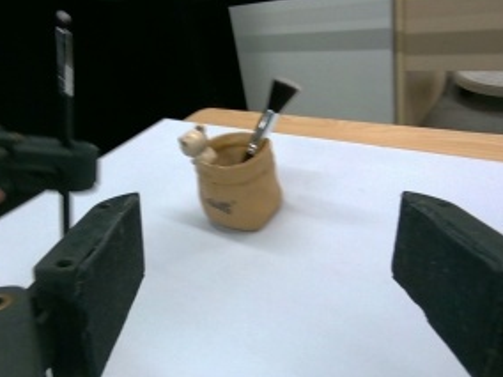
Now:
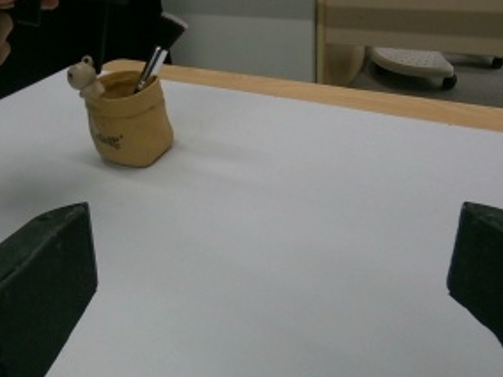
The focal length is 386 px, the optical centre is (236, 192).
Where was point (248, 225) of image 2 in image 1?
[381, 303]
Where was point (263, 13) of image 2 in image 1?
[337, 46]
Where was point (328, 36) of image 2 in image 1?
[408, 64]
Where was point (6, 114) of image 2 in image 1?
[112, 172]
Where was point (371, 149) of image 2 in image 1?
out of view
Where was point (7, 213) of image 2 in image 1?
hidden
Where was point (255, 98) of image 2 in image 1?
[359, 148]
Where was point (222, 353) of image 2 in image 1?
out of view
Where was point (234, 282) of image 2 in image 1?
[378, 375]
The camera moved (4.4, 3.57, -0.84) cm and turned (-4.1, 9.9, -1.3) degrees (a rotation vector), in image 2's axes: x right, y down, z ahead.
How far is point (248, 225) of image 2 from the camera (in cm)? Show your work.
Same point in image 1: (381, 303)
Lens distortion: small
Without the rotation = (381, 303) rotated by (4.1, -9.9, 1.3) degrees = (305, 272)
Parallax in x = 305 − 248 = 57 px
Pixels from centre = 305 − 236 = 69 px
Depth = (focal length × move right − pixels from centre × move ahead) ÷ parallax = (386 × 4.4 − 69 × (-0.84)) ÷ 57 = (1698.4 − (-57.96)) ÷ 57 = 1756.36 ÷ 57 = 30.8 cm
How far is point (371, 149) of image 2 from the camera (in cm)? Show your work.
Same point in image 1: out of view, so can't triangulate
Depth by eye ≈ 37.3 cm
